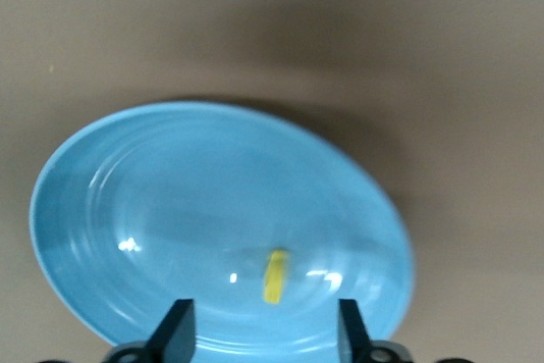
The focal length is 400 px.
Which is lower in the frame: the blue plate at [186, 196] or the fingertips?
the fingertips
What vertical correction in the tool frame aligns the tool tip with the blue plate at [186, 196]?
up: 4.4 centimetres
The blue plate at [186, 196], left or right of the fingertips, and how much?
left: 4.4 centimetres
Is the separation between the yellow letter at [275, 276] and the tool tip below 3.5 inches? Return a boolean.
true
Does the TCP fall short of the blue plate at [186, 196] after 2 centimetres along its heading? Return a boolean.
true
